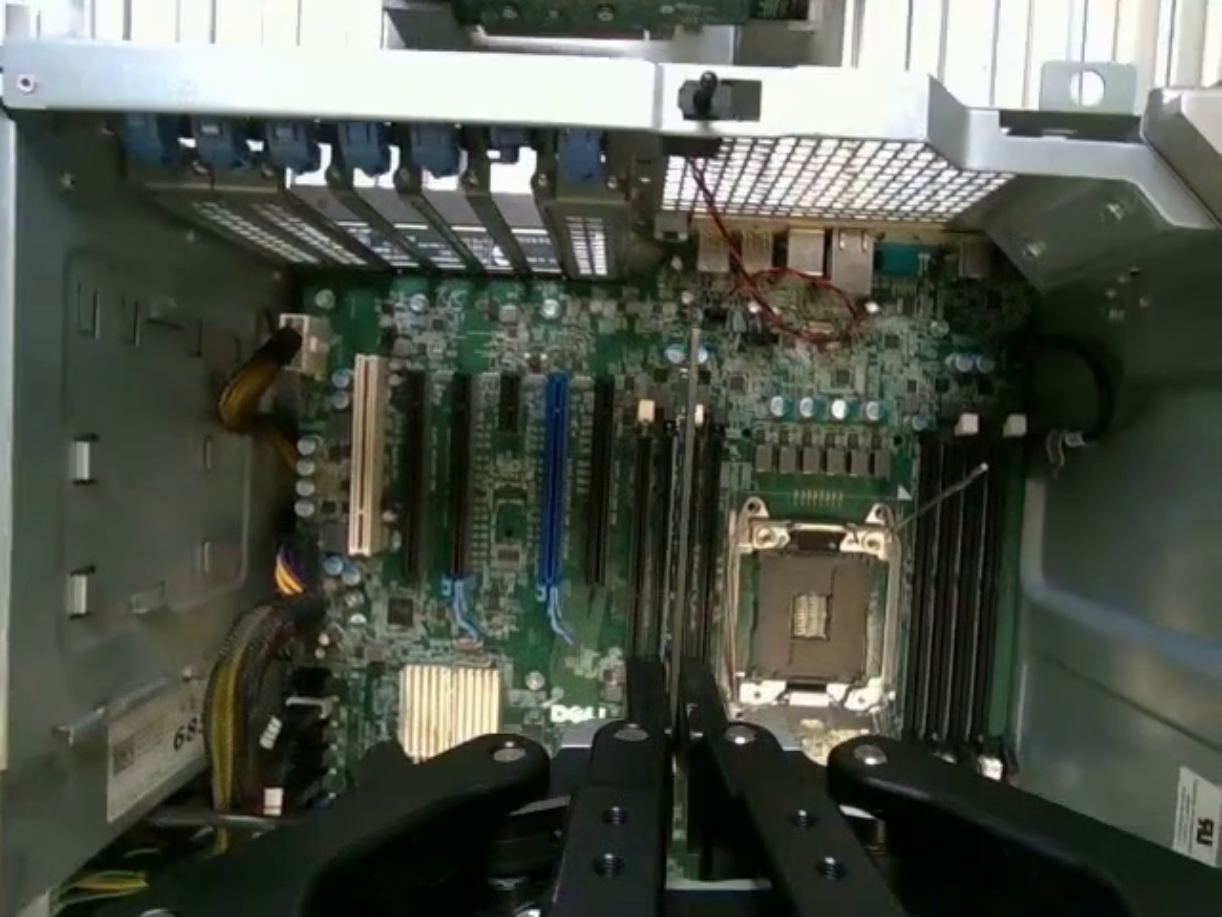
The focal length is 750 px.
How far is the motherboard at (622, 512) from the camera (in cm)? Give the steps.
Real size ≈ 28.1 cm
Opposite edges: (299, 531), (932, 494)
Size in pixels = √((932 - 299)² + (531 - 494)²) = 634 px
Depth = focal length × real size / size in pixels = 750 × 28.1 / 634 = 33.2 cm
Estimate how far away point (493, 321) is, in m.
0.333
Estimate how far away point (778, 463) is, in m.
0.327
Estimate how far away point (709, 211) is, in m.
0.285
